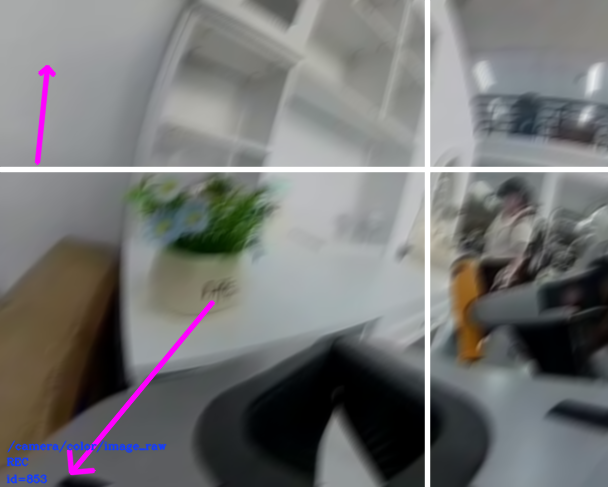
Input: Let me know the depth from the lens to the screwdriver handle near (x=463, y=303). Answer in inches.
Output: 7.3 inches.
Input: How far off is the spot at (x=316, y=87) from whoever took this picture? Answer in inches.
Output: 26.0 inches.
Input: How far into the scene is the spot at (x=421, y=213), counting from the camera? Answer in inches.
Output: 67.8 inches.
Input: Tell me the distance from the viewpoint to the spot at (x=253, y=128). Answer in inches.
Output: 25.3 inches.
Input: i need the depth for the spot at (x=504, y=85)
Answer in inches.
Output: 118.1 inches.
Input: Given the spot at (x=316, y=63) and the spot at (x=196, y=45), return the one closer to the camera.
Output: The spot at (x=196, y=45).
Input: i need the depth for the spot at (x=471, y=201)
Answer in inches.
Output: 155.1 inches.
